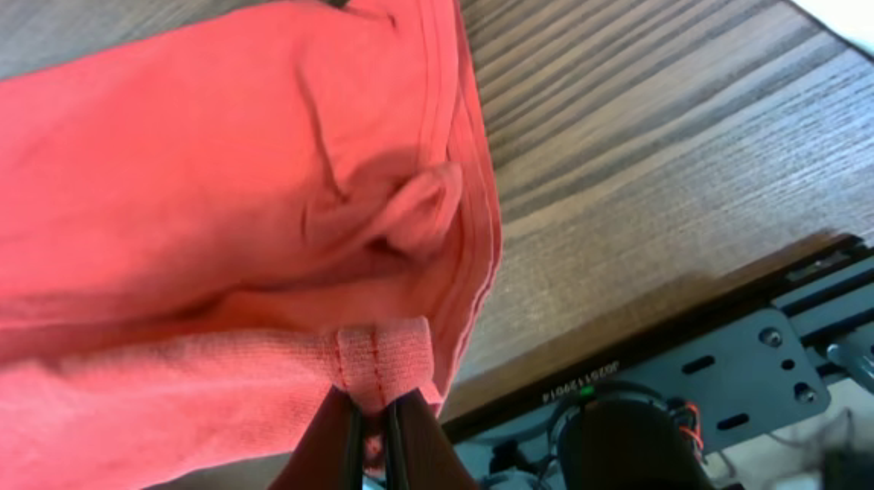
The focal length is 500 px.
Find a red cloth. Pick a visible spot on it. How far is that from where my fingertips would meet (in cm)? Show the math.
Where the fingertips would meet: pixel (380, 396), depth: about 9.5 cm
Red cloth: pixel (198, 203), depth: about 28.1 cm
Ahead = object depth - fingertip depth = 28.1 - 9.5 = 18.6 cm
Right of the fingertips: about -10.4 cm
Down from the fingertips: about -4.1 cm
Distance = sqrt(ahead^2 + right^2 + down^2) = sqrt(18.6^2 + (-10.4)^2 + (-4.1)^2) = 21.7 cm
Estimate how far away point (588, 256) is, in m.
0.265
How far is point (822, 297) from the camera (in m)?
0.238
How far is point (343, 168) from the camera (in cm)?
25.8
